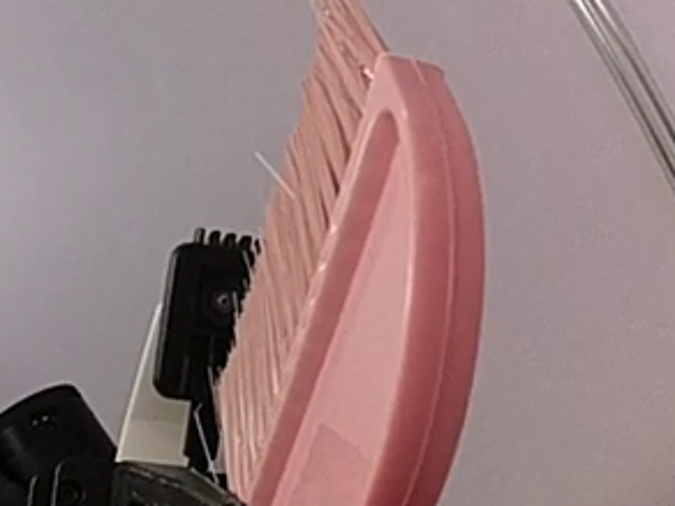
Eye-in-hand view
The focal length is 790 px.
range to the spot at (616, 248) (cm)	84.5
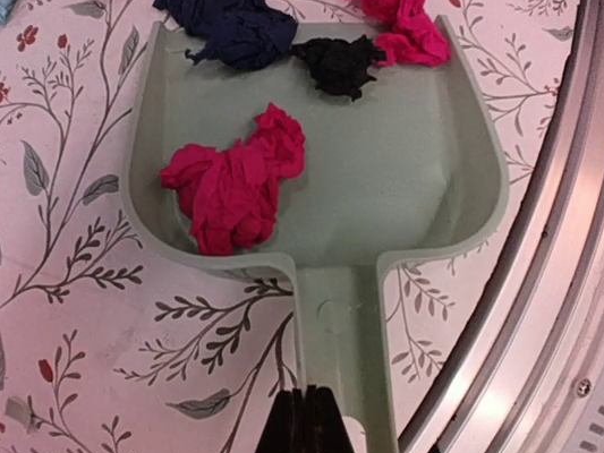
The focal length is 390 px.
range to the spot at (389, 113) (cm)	15.9
